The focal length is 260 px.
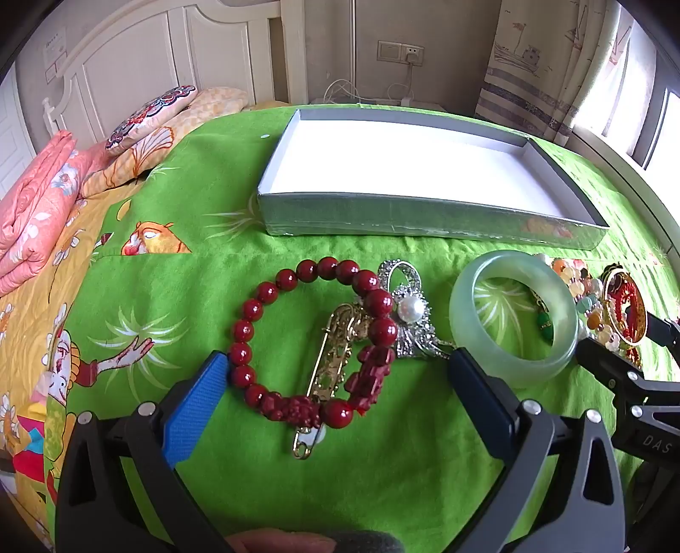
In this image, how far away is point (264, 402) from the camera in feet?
0.30

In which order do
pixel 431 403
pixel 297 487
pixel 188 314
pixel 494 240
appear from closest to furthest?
pixel 297 487
pixel 431 403
pixel 188 314
pixel 494 240

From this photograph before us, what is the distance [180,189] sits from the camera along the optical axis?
203 millimetres

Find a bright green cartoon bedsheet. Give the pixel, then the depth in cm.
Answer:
(383, 460), 8.7 cm

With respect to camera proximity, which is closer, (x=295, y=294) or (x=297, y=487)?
(x=297, y=487)

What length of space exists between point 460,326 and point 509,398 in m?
0.05

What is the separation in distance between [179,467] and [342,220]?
15.7 centimetres

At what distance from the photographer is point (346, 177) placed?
0.642 ft

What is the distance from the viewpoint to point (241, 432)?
0.09 metres

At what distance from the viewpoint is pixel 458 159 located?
0.735 feet

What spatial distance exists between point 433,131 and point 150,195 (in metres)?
0.30

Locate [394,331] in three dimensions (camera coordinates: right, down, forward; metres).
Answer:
(0.021, 0.019, 0.095)

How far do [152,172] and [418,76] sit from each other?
3.243ft

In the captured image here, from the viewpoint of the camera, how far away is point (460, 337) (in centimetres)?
10.8

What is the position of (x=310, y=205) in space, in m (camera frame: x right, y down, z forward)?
(-0.016, -0.041, 0.139)

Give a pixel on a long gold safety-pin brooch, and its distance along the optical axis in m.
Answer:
(330, 370), 0.105 m

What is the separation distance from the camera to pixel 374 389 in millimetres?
85

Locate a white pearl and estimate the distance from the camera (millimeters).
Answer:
[410,309], 108 millimeters

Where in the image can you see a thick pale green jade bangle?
[463,298]

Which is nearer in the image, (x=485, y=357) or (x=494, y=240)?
(x=485, y=357)

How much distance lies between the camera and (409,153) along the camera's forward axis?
0.22 meters

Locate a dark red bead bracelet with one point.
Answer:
(272, 294)
